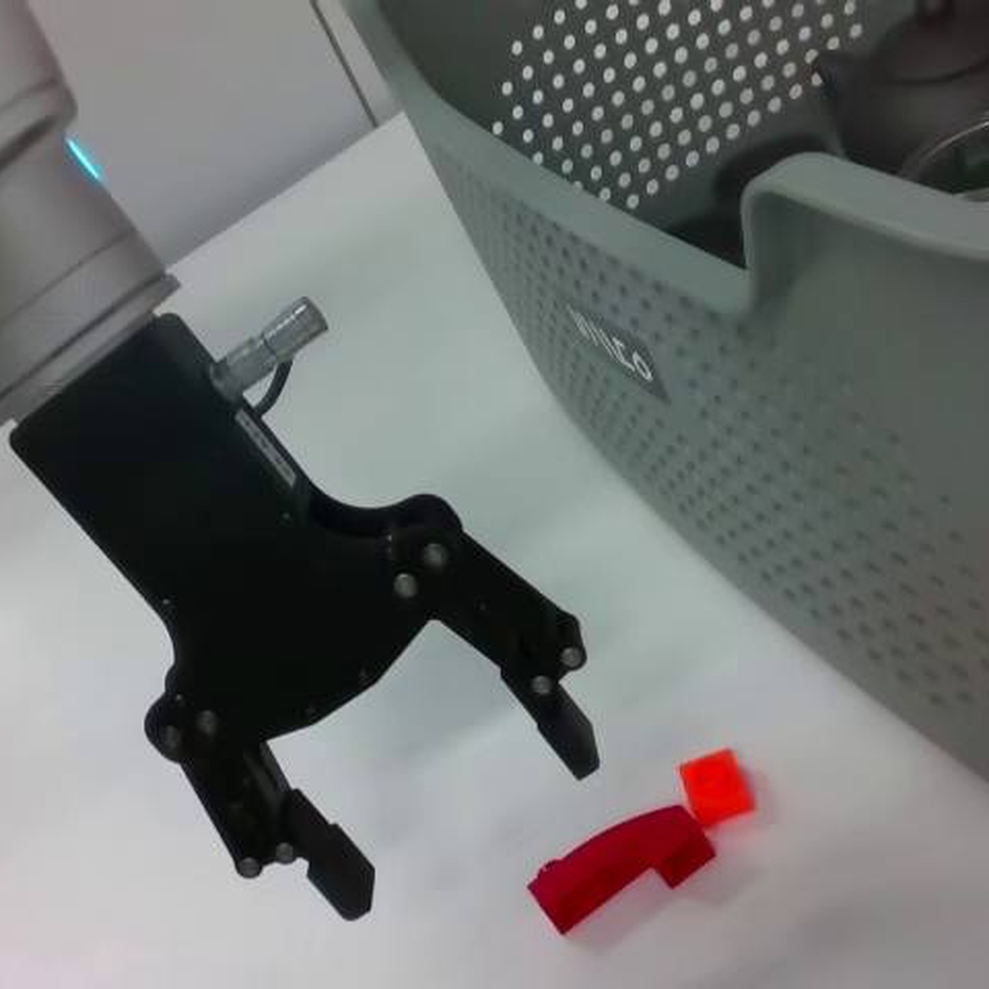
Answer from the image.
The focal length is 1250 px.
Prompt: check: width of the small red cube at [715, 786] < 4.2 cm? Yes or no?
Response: Yes.

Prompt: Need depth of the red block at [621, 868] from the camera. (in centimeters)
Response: 33.8 cm.

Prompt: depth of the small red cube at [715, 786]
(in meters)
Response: 0.341 m.

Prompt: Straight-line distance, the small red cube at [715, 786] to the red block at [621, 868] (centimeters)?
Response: 3.4 cm.

